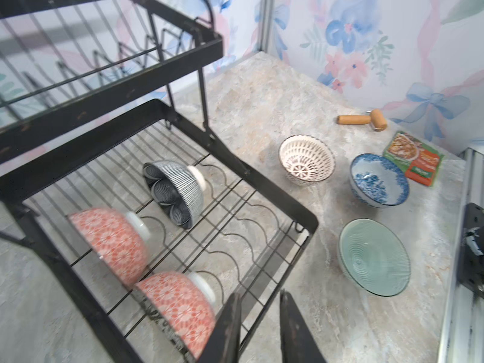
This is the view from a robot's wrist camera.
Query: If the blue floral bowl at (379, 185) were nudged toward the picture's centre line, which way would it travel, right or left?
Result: left
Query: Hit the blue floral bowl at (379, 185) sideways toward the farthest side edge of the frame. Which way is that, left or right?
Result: left
